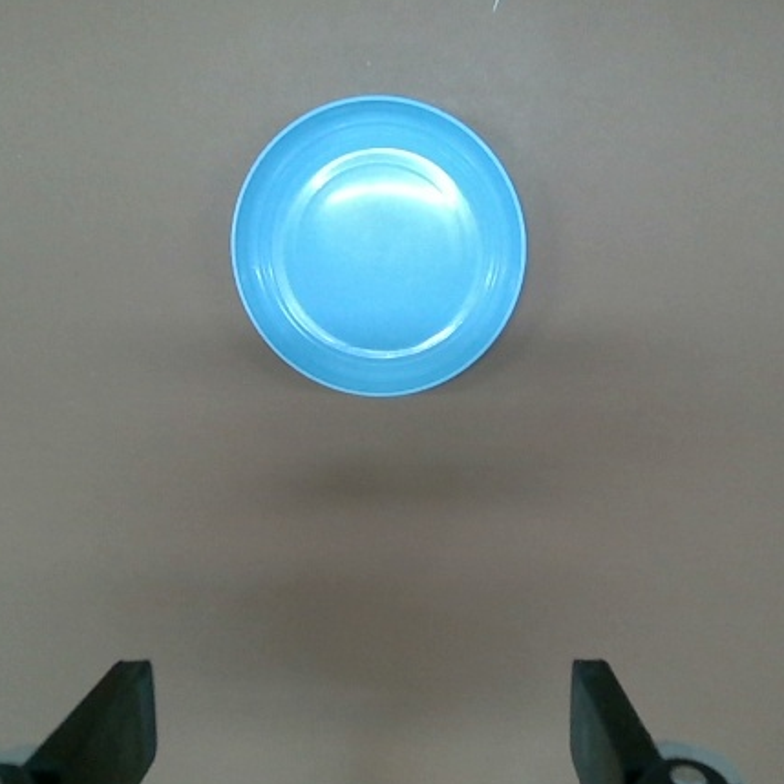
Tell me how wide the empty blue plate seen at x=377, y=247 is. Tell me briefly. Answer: Best guess: 19.8 cm.
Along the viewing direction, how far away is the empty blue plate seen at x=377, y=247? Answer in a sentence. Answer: I'd estimate 49.2 cm.
